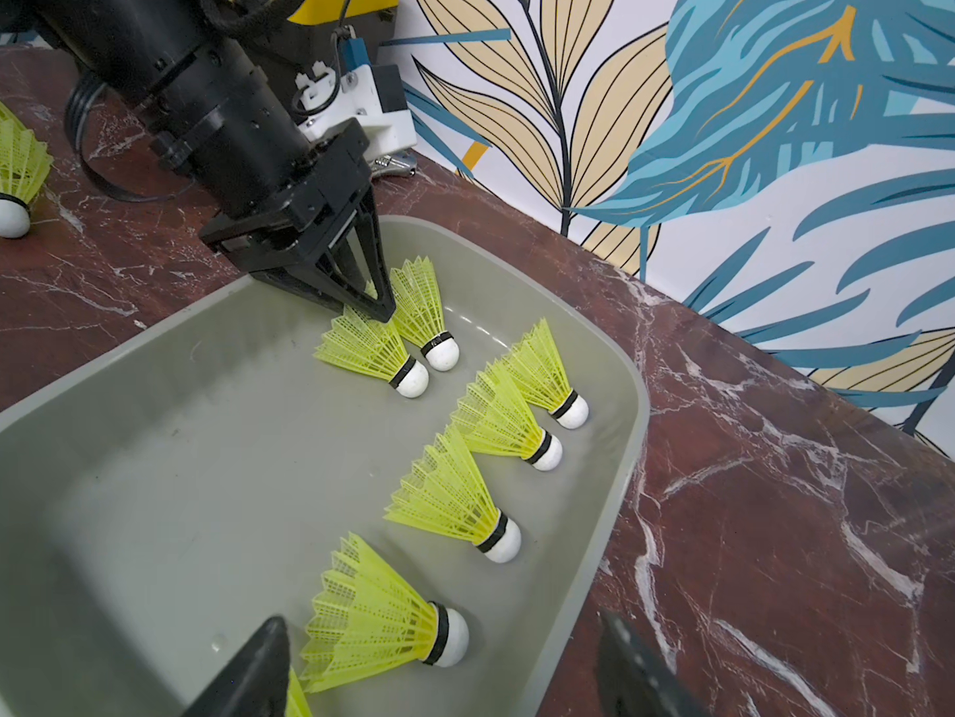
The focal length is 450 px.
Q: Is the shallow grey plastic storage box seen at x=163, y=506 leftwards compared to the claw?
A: Yes
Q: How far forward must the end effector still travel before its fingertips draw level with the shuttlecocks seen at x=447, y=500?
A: The shuttlecocks seen at x=447, y=500 is 136 mm ahead.
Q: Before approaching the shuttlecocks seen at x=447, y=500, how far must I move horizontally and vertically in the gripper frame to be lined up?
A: Shift 1 mm right and 79 mm down.
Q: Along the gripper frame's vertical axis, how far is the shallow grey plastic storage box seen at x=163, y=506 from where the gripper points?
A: Move the gripper 80 mm down.
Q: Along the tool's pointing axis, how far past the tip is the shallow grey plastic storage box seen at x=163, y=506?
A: 130 mm forward.
